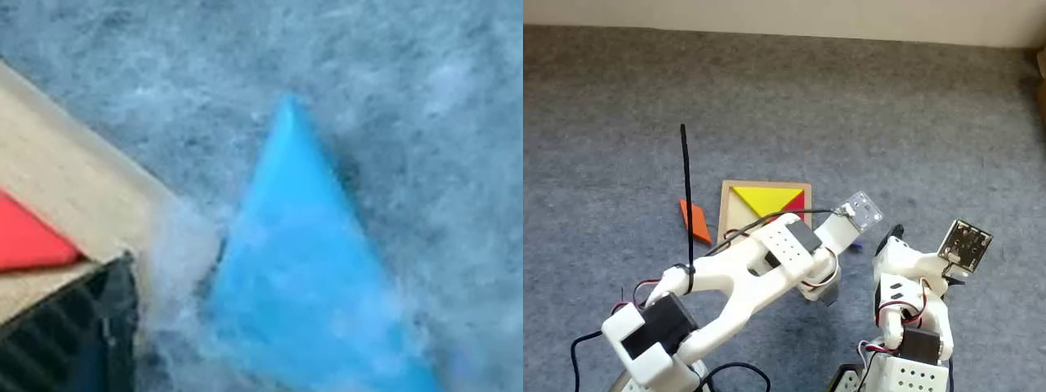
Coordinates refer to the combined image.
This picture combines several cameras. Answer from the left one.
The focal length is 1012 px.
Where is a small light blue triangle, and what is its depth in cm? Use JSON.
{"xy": [313, 262], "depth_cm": 11.8}
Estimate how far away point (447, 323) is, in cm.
12.9
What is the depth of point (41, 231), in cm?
11.9
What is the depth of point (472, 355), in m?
0.130
